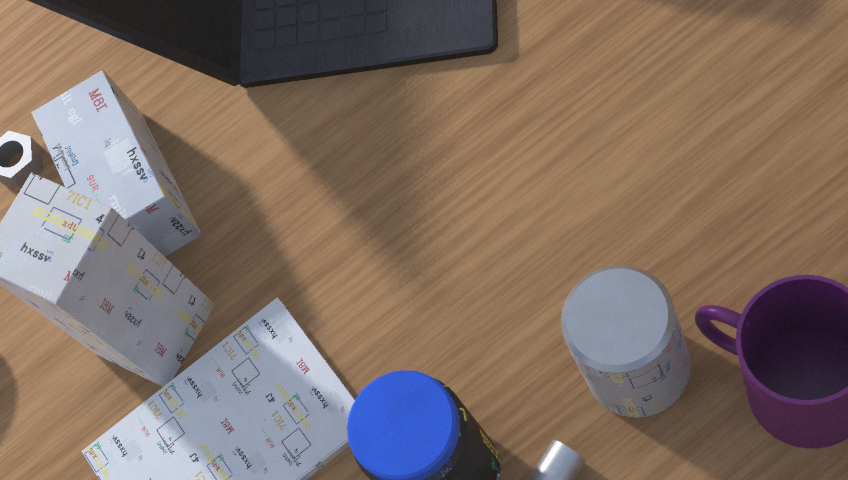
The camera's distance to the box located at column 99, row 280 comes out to 42.6 inches.
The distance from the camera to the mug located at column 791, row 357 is 43.3 inches.
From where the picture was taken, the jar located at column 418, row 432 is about 39.9 inches away.
